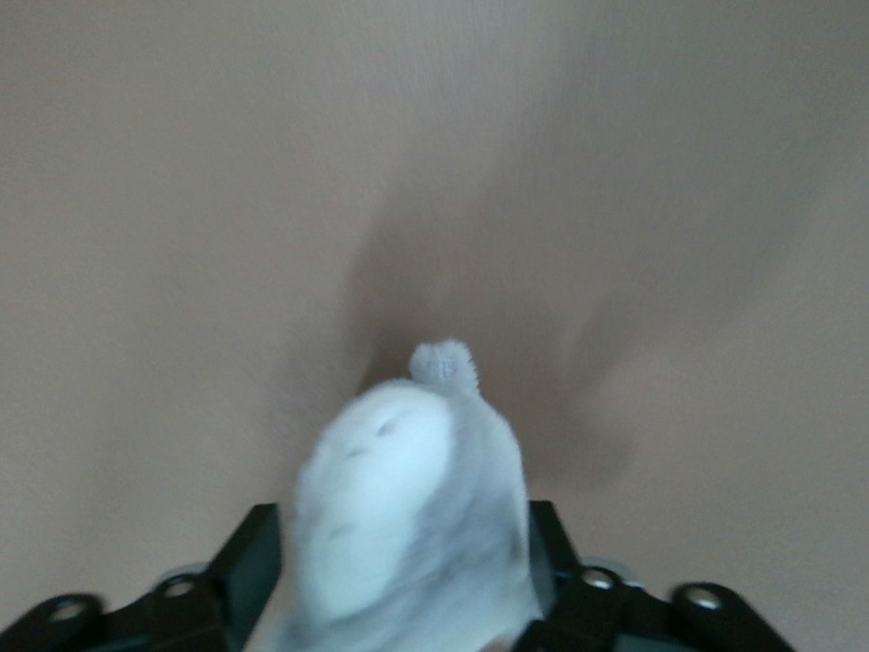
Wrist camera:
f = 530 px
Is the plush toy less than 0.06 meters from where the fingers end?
Yes
